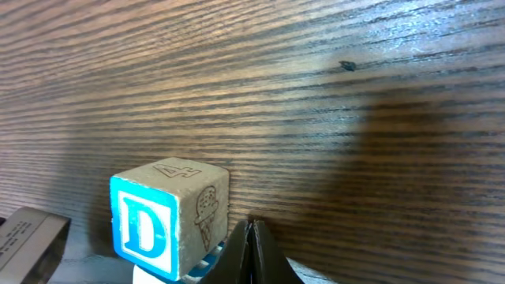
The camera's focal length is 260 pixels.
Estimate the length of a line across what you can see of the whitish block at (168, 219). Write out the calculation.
True size ≈ 4.0 cm
Opposite edges: (113, 219), (226, 219)
Size in pixels = 226 - 113 = 113 px
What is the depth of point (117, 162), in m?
0.13
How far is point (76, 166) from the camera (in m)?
0.14
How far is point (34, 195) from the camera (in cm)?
17.1
